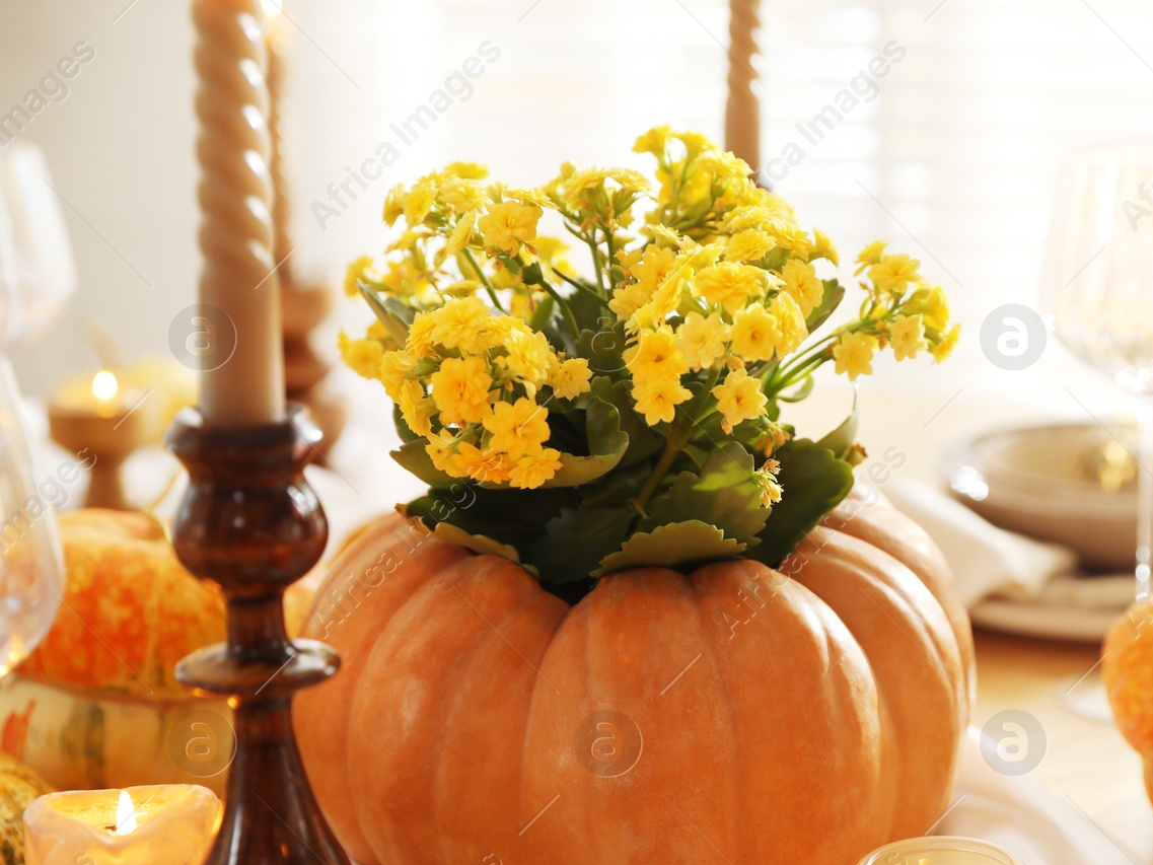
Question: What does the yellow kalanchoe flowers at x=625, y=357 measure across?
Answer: 0.217 m.

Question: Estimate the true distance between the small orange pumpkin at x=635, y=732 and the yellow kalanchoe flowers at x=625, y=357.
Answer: 0.132 m.

